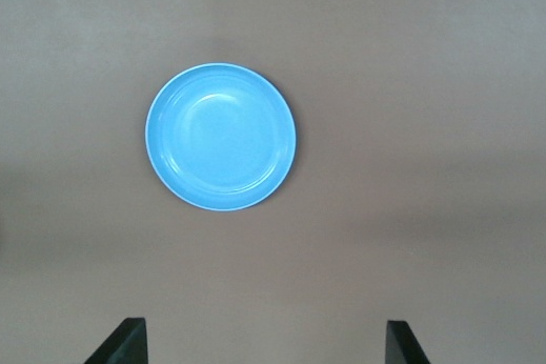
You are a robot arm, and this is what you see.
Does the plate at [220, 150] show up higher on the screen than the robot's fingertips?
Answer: yes
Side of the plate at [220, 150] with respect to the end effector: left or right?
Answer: left
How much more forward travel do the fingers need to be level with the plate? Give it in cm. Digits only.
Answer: 40.6
